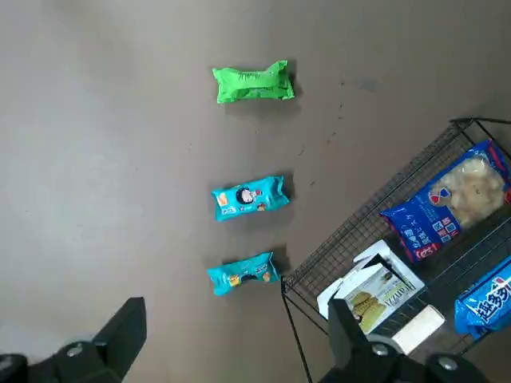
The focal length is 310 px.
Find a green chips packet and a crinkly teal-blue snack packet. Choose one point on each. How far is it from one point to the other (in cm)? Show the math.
Green chips packet: pixel (270, 83), depth ≈ 46.8 cm
Crinkly teal-blue snack packet: pixel (263, 195), depth ≈ 50.8 cm
Offset in the image plane ≈ 17.0 cm
Depth offset = 50.8 - 46.8 = 4.0 cm
Distance = sqrt(offset in the image plane^2 + depth offset^2) = sqrt(17.0^2 + 4.0^2) = 17.5 cm
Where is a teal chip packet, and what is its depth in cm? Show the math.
Pixel: (229, 275)
Opposite edges: (213, 283), (273, 266)
Apparent span = sqrt((273 - 213)^2 + (283 - 266)^2) = 62 px
True span ≈ 10.9 cm
Depth = focal length * true span / apparent span = 310 * 10.9 / 62 = 54.5 cm
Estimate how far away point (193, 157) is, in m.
0.541
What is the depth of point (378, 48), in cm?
49.0
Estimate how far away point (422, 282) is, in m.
0.498
